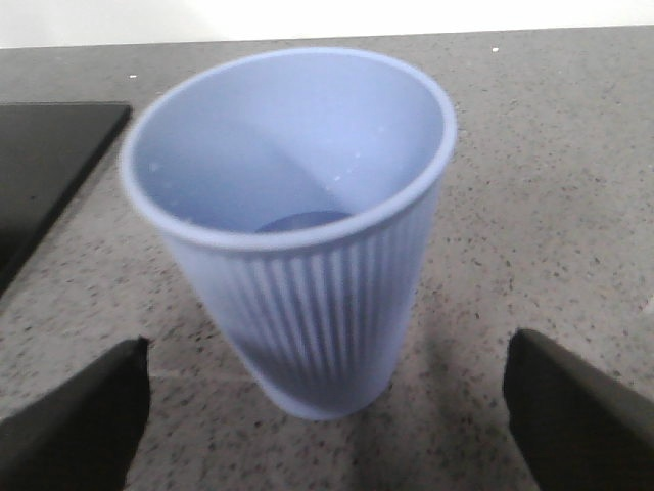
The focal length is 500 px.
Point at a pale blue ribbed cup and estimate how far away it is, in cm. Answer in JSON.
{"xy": [284, 171], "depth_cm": 17.5}
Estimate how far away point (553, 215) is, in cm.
24.2
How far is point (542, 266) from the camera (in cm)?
22.1
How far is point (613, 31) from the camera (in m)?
0.37
